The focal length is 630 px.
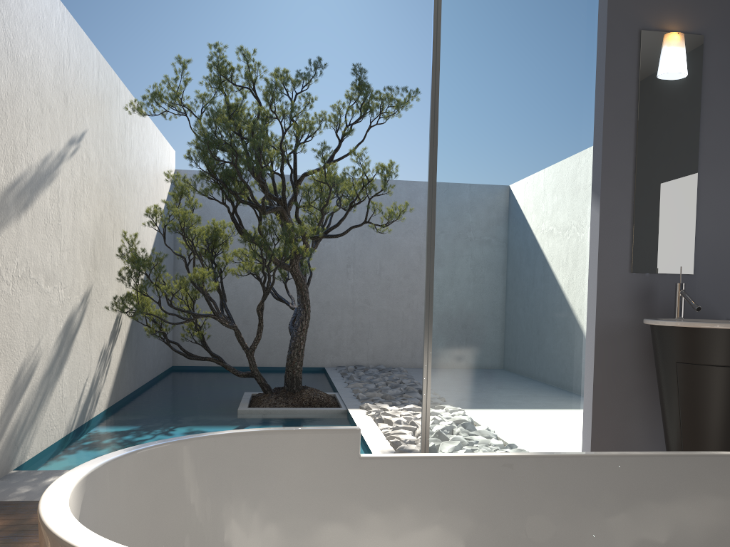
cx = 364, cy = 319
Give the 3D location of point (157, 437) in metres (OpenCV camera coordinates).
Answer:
(-1.56, 0.89, 4.74)

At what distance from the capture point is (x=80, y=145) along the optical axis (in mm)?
4724

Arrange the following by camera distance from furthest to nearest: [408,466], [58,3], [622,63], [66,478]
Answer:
[58,3] > [622,63] > [408,466] > [66,478]

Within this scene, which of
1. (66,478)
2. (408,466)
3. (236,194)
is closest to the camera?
(66,478)

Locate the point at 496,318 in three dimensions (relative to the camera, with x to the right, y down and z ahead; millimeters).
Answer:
(708, -3, 3392)

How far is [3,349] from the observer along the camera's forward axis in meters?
3.49

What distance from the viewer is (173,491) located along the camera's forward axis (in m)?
1.43

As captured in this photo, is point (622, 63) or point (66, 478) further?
point (622, 63)

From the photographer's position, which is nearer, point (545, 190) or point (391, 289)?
point (545, 190)

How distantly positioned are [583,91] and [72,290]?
3.68m

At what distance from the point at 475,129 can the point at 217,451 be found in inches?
96.2

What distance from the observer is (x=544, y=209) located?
3.40m

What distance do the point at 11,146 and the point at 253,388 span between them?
421cm

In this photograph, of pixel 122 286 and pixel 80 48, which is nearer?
pixel 80 48

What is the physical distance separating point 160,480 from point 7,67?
311 cm

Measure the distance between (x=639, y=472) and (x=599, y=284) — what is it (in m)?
1.80

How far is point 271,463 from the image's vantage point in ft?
5.16

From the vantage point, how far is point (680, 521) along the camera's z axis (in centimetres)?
172

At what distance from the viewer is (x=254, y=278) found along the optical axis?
8992 mm

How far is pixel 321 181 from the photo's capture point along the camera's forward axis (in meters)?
5.18

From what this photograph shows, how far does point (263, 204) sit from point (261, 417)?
1.88 metres

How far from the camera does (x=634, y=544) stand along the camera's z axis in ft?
5.59

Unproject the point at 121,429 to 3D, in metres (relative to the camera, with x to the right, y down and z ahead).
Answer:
(-1.93, 0.87, 5.01)
